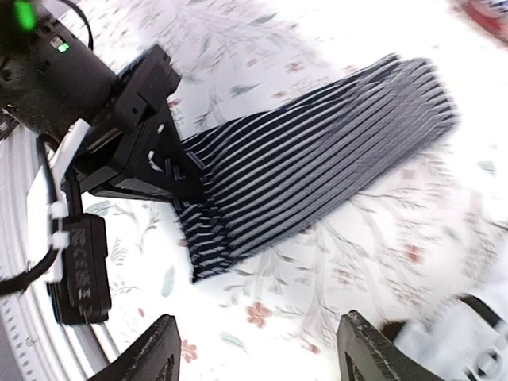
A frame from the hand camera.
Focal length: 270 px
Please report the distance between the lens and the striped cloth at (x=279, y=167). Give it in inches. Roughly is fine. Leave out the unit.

8

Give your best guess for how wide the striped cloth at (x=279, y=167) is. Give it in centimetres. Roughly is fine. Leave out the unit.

9

